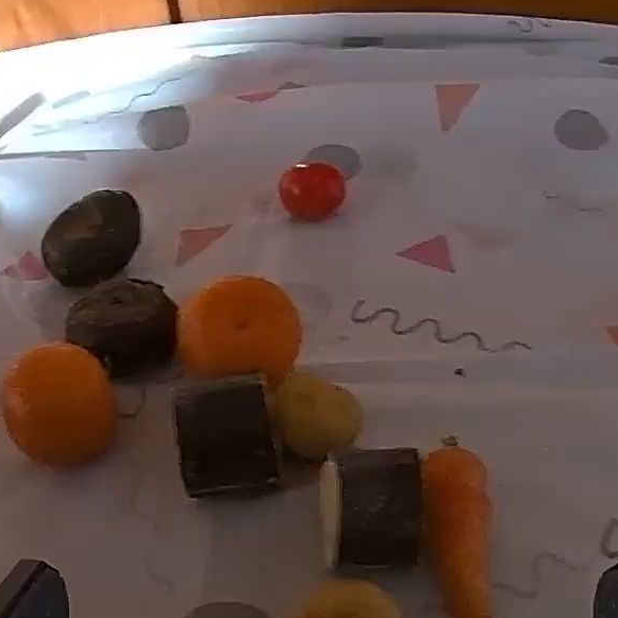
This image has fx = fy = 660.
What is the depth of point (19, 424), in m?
0.185
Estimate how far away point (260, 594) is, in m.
0.168
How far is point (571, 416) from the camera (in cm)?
20.6
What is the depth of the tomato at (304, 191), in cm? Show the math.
Physical span ≈ 3.0 cm
Edges: (279, 191), (346, 191)
Span in pixels = 346 - 279 = 67 px
Depth = focal length * physical span / span in pixels = 660 * 3.0 / 67 = 29.6 cm
